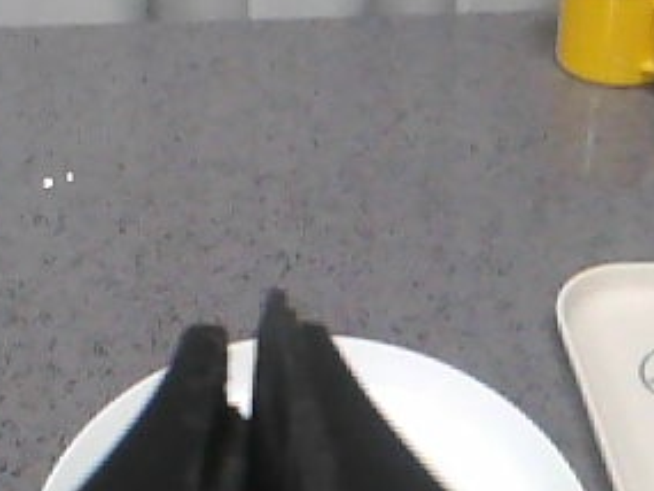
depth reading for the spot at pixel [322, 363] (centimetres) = 10.9
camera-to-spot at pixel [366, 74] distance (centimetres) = 65.7
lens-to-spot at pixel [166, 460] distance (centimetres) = 9.1
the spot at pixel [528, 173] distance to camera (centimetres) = 57.3
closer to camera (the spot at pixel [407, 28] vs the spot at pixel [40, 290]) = spot at pixel [40, 290]
